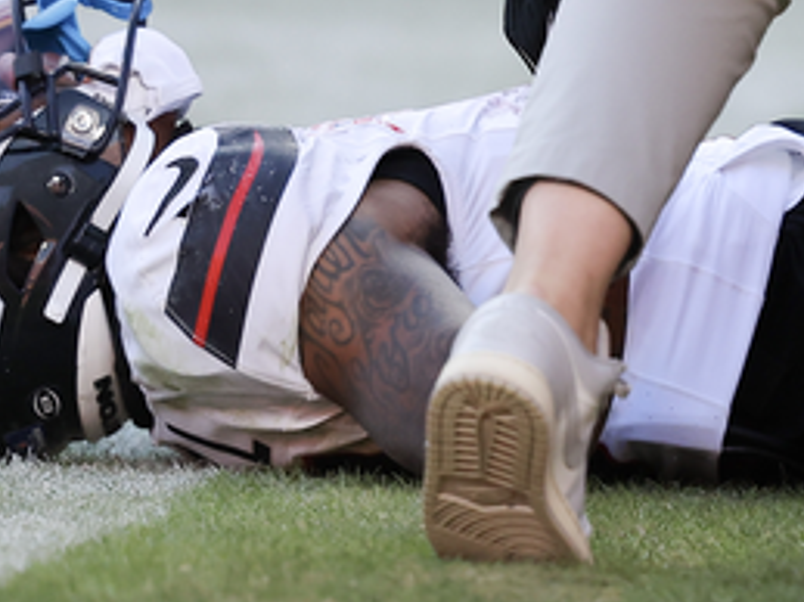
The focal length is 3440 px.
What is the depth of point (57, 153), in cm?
251.0
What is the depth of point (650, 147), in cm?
207.3
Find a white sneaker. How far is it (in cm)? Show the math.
Position in the image: (513, 435)
Edge pixels: (495, 560), (532, 299)
Apparent size = sqrt((532 - 495)^2 + (560 - 299)^2) = 264 px
Real size ≈ 15.6 cm
Distance = focal length * real size / apparent size = 3440 * 15.6 / 264 = 203.3 cm
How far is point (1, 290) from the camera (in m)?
2.471
